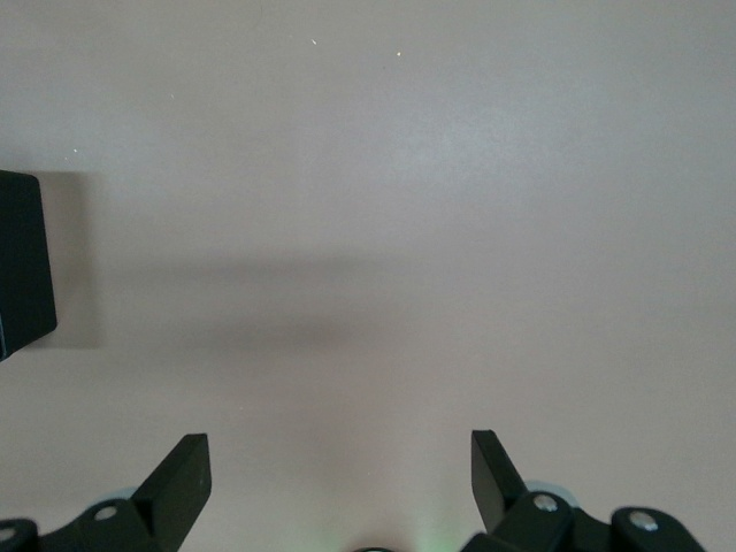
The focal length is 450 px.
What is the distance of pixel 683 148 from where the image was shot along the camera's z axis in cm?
56.7

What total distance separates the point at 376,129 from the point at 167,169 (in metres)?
0.288

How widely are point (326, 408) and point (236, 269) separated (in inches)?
9.53

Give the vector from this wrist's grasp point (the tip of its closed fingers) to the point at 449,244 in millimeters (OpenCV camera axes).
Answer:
(117, -105, 441)

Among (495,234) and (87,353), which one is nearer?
(495,234)

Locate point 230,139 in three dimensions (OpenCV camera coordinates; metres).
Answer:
(-0.186, -0.183, 0.589)

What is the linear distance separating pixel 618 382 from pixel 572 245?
0.698ft

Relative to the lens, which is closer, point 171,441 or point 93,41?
point 93,41

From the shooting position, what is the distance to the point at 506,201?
59.0 cm

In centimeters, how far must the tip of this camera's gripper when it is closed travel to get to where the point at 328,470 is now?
57.1

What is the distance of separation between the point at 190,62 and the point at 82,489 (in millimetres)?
672

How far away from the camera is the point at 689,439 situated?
64.5 centimetres

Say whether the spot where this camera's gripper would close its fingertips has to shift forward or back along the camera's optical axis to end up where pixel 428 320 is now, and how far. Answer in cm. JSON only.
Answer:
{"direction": "forward", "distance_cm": 46.3}

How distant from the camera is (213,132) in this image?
0.587 metres

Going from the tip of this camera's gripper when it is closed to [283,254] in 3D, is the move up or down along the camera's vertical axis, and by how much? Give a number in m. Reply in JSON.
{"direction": "up", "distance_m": 0.092}

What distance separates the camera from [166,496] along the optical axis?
0.118 meters

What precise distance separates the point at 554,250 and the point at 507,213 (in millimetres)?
82

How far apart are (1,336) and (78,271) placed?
0.128m

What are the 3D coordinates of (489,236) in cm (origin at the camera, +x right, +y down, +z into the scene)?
(16.0, -5.6, 60.0)

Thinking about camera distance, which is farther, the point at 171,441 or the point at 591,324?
the point at 171,441

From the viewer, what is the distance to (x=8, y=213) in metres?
0.540

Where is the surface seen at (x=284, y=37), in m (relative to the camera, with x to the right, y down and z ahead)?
(-0.110, -0.305, 0.561)

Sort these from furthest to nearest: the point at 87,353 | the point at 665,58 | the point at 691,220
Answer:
the point at 87,353 → the point at 691,220 → the point at 665,58

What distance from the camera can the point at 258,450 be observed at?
26.70 inches

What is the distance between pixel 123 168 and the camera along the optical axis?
602 mm

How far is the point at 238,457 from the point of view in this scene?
26.85 inches

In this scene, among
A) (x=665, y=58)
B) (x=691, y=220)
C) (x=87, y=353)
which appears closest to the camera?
(x=665, y=58)
